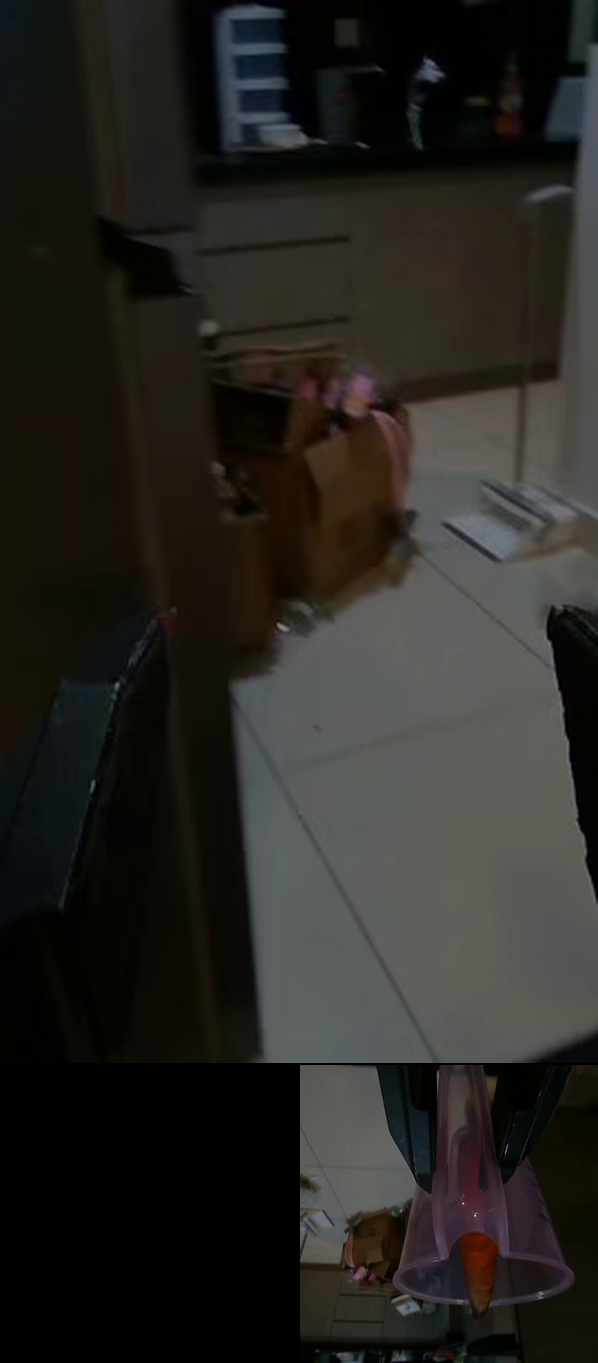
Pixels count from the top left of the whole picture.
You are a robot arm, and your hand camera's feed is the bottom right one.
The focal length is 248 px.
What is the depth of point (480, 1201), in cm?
8.1
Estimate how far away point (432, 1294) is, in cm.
14.4
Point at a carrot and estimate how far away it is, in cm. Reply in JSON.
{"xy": [478, 1272], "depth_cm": 10.4}
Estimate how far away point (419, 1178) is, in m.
0.082
